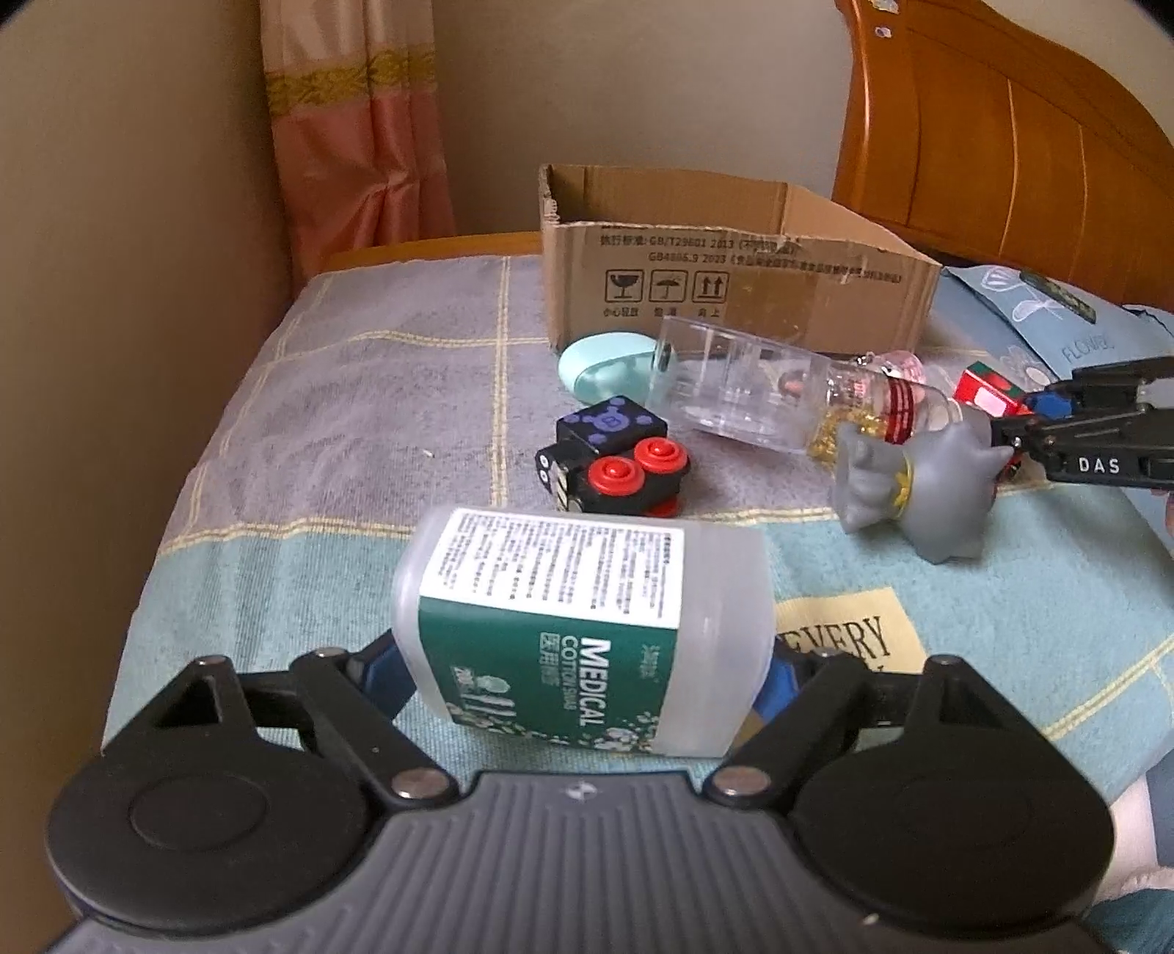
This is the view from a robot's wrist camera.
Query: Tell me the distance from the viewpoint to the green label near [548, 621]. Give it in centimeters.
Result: 10.6 cm
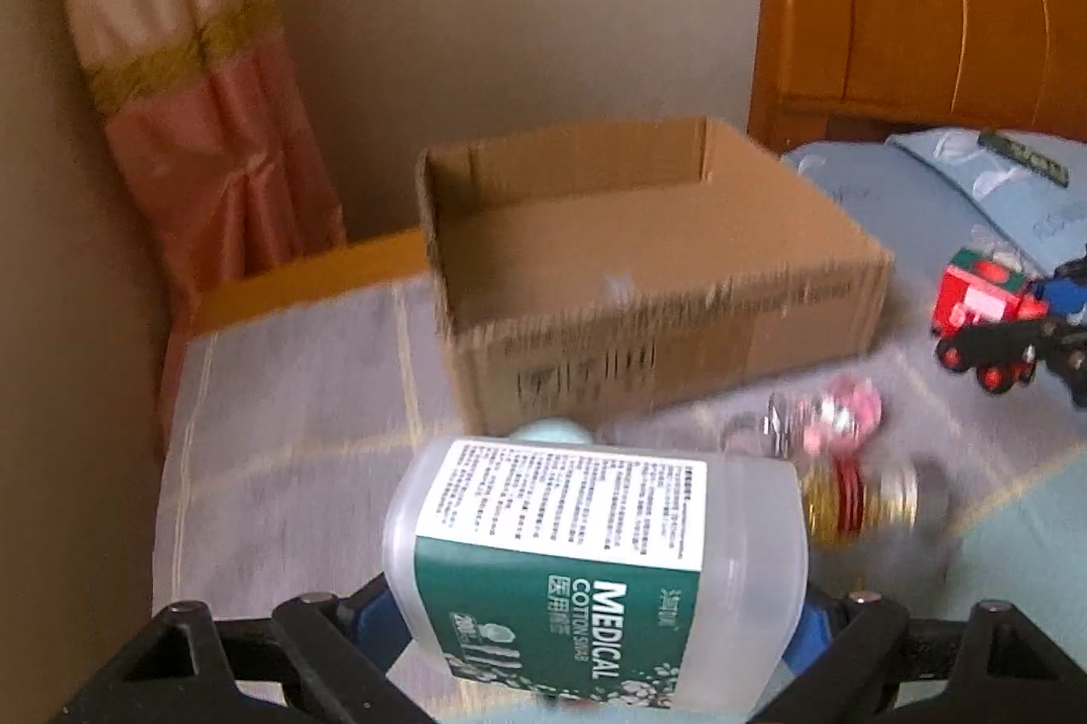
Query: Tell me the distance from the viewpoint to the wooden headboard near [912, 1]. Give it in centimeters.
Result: 68.6 cm
